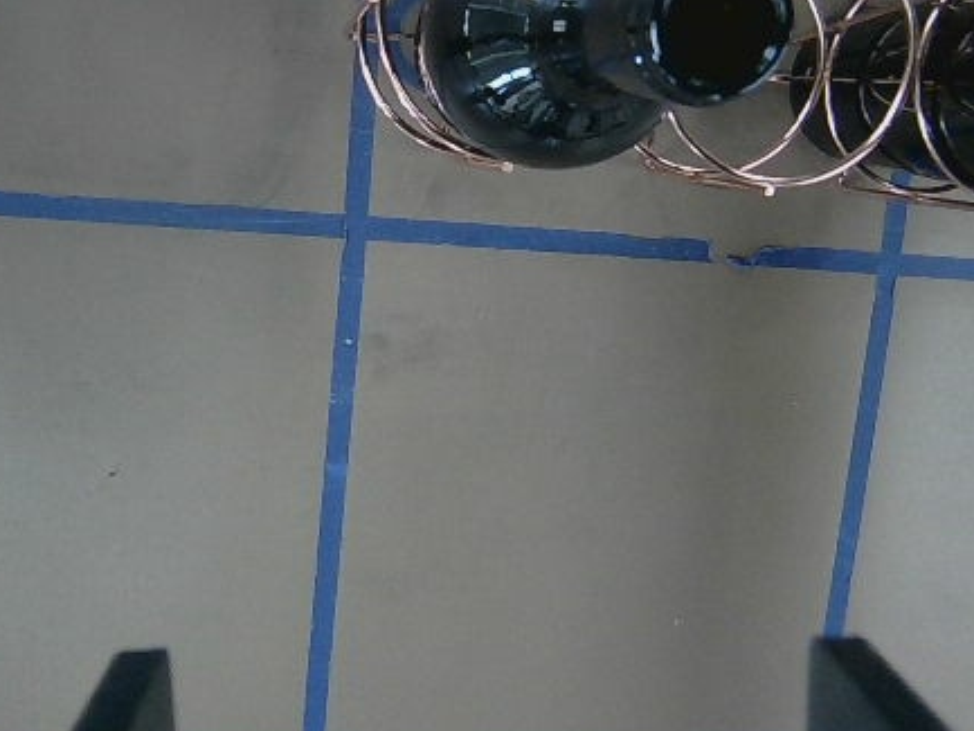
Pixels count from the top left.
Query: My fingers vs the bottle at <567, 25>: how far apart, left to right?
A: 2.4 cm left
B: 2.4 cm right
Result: B: 2.4 cm right
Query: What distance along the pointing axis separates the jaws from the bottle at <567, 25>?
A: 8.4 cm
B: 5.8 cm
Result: A: 8.4 cm
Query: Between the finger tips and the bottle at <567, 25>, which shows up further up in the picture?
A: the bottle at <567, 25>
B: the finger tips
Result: A: the bottle at <567, 25>
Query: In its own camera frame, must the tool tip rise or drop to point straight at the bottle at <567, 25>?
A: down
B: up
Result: B: up
